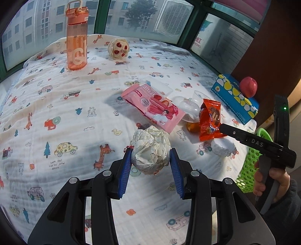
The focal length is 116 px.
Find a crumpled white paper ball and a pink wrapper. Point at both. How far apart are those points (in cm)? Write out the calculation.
Crumpled white paper ball: pixel (152, 143), depth ~ 12.2 cm
Pink wrapper: pixel (154, 109), depth ~ 24.0 cm
Offset across the image ~ 4.8 cm
Depth offset = 24.0 - 12.2 = 11.8 cm
Total distance = sqrt(offset across the image**2 + depth offset**2) = sqrt(4.8**2 + 11.8**2) = 12.7 cm
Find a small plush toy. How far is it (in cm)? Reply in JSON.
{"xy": [118, 46], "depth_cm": 33.8}
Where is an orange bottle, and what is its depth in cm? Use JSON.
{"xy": [77, 38], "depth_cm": 21.8}
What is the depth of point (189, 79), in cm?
44.4
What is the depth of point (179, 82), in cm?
40.1
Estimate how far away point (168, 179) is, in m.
0.19
